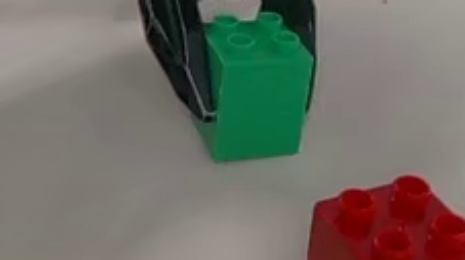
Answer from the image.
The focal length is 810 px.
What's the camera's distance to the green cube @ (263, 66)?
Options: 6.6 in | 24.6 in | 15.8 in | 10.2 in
10.2 in
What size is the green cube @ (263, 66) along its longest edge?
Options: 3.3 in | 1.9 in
1.9 in
